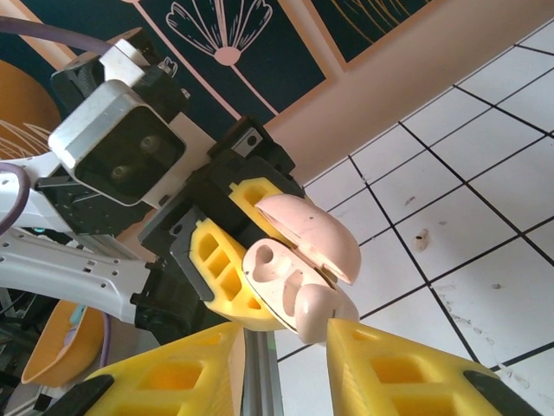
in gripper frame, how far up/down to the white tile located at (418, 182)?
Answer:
Down: 9.9 cm
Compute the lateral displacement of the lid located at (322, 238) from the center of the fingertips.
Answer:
Right: 1.4 cm
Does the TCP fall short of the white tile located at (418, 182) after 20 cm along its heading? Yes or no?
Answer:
Yes
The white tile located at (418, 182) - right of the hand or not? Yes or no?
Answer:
Yes
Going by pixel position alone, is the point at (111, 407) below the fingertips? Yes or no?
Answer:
Yes
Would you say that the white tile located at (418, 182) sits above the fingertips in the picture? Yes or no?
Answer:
Yes
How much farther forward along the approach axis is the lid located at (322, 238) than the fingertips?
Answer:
About 3.6 cm
